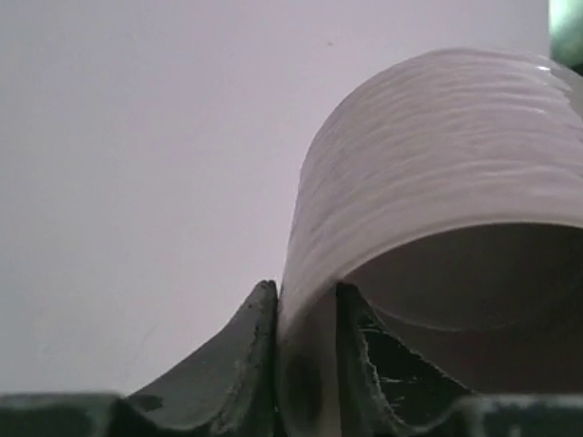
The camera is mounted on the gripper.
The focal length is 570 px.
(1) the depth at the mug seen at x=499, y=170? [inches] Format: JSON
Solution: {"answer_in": 3.8}
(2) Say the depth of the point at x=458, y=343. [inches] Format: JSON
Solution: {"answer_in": 6.8}
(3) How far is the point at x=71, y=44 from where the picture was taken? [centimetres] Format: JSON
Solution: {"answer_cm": 74.0}
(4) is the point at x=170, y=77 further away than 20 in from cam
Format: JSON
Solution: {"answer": true}
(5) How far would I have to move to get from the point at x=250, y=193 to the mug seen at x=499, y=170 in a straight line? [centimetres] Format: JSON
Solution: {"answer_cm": 70.8}
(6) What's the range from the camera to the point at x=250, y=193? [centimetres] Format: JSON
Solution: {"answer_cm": 79.9}
